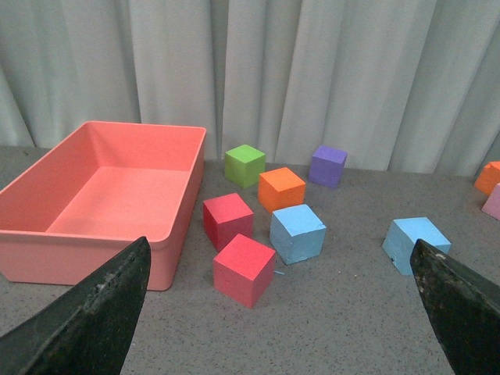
[request] In camera terms, does the TCP go up or down to point at the block @ (244, 266)?
[reply] Down, toward the block @ (244, 266).
[request] How far must you still advance to be level with the block @ (244, 266) in cm?
[reply] Close to 21.0 centimeters.
[request] Which way should I jog the tool to line it up with the block @ (244, 266), left or right?
[reply] Hmm, left.
